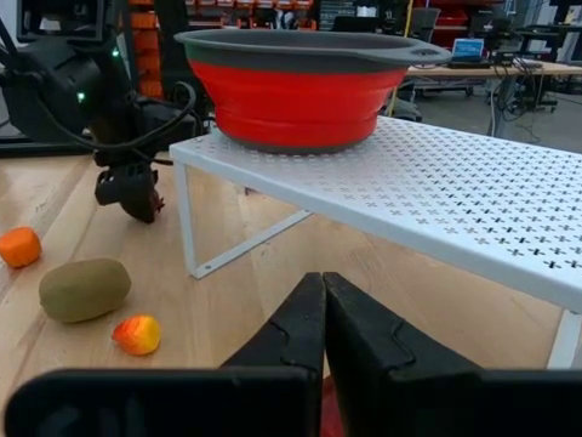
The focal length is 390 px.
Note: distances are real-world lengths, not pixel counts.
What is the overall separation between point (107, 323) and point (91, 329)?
13 mm

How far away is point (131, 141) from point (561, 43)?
560.5 centimetres

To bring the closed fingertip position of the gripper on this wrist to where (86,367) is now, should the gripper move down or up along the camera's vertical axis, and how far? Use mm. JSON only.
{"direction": "down", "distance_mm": 91}

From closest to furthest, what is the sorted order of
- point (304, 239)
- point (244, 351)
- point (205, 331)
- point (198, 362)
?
1. point (244, 351)
2. point (198, 362)
3. point (205, 331)
4. point (304, 239)

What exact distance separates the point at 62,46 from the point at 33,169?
1.278ft

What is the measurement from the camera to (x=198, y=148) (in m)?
0.32

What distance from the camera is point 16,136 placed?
697 mm

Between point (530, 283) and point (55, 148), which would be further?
point (55, 148)

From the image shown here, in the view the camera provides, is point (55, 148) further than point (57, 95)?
Yes

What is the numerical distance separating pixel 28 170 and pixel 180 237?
0.35 m

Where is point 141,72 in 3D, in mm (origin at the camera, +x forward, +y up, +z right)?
(2560, 961, -985)

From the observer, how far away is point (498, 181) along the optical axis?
10.63 inches

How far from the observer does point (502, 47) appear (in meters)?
2.78

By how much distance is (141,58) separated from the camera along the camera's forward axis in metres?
2.52

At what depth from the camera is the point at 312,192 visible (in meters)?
0.25

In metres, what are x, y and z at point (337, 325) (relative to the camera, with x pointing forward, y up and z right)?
(0.082, -0.022, 0.010)

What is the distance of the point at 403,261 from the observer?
16.80 inches

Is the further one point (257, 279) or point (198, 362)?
point (257, 279)

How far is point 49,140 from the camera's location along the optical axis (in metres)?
0.33

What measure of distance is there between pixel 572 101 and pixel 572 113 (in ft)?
2.26

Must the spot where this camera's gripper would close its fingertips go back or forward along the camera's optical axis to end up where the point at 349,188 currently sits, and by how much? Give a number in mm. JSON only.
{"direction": "forward", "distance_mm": 146}

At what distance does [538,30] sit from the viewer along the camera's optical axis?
14.337 ft

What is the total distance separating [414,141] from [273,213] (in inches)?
8.78

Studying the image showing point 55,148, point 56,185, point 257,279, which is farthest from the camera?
point 55,148

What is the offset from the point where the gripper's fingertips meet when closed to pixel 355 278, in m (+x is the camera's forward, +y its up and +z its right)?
(0.288, -0.041, 0.057)

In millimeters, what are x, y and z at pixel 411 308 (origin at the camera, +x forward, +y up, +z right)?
(359, -82, 109)

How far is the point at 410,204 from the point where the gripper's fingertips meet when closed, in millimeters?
144
